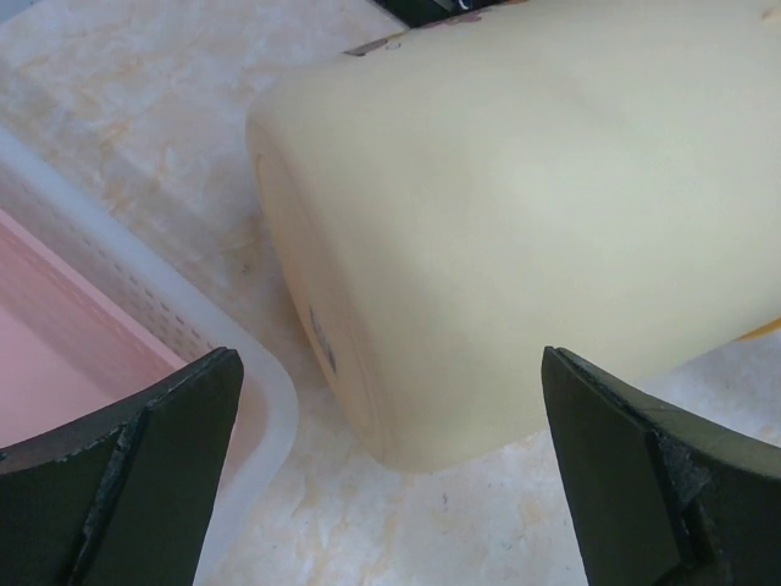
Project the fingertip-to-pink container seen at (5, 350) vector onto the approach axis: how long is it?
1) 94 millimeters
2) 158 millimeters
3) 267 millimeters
1) 94 millimeters
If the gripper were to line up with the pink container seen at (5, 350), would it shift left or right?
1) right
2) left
2) left
